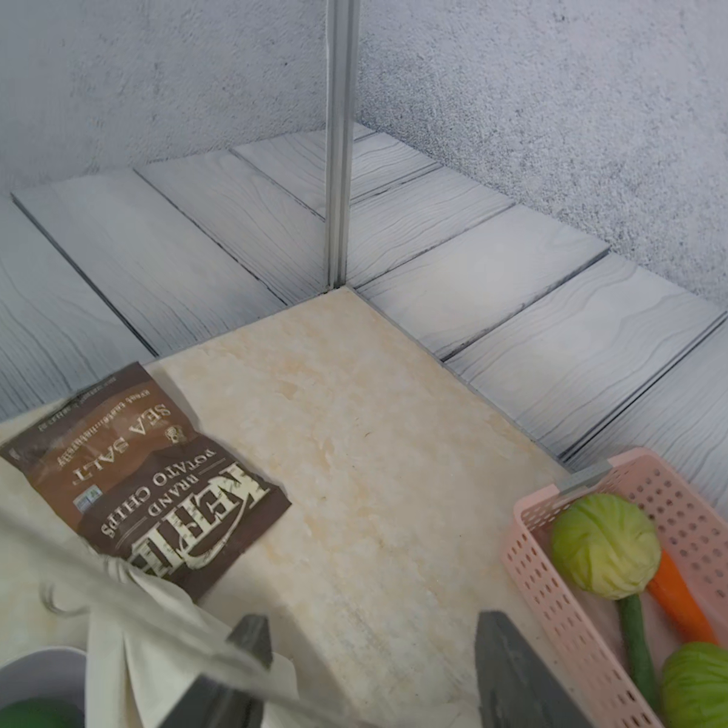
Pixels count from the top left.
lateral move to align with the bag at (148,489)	Left by 0.23 meters.
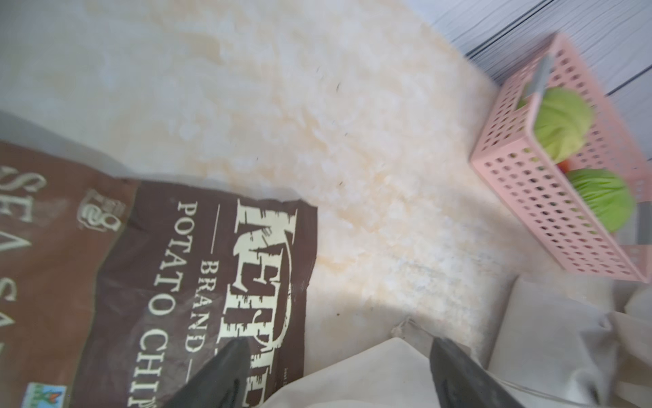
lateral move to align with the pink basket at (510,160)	Right by 0.21 meters.
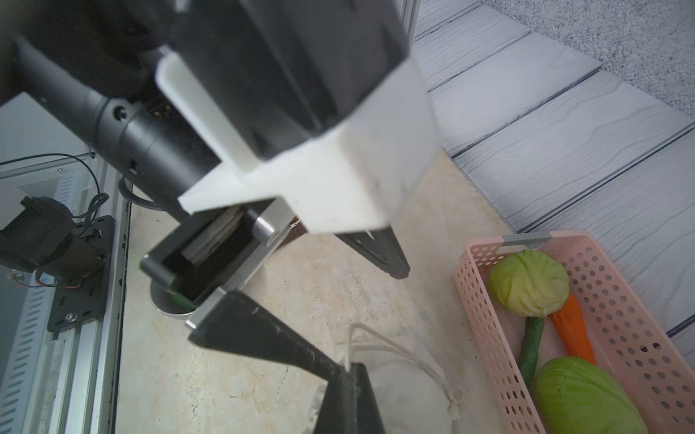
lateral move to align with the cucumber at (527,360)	Right by 0.25 meters.
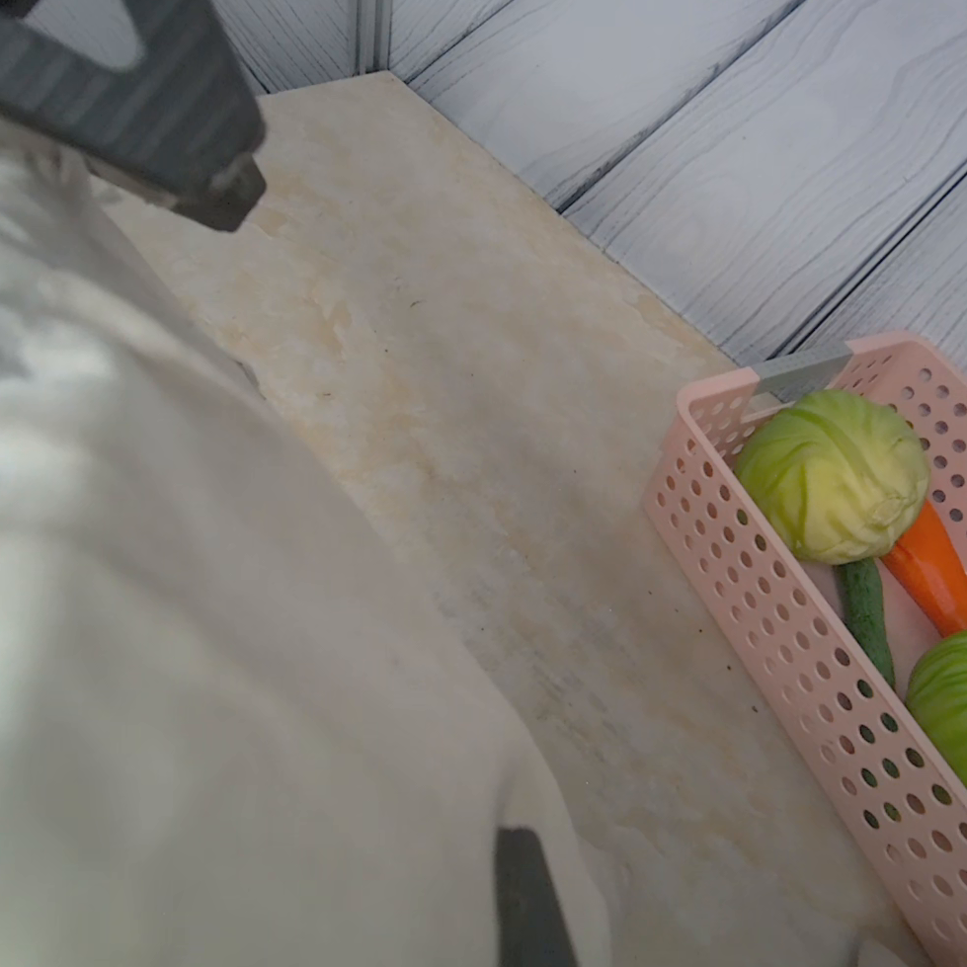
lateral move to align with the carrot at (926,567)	Right by 0.26 meters.
